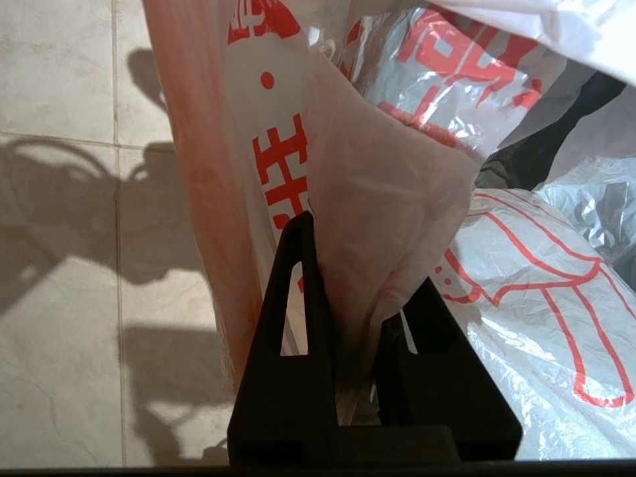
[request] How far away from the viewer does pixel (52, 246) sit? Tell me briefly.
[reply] Roughly 364 millimeters from the viewpoint.
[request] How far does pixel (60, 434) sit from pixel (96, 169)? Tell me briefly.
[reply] That's roughly 275 millimeters.
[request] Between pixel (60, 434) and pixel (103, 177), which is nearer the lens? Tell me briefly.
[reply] Pretty sure it's pixel (103, 177).
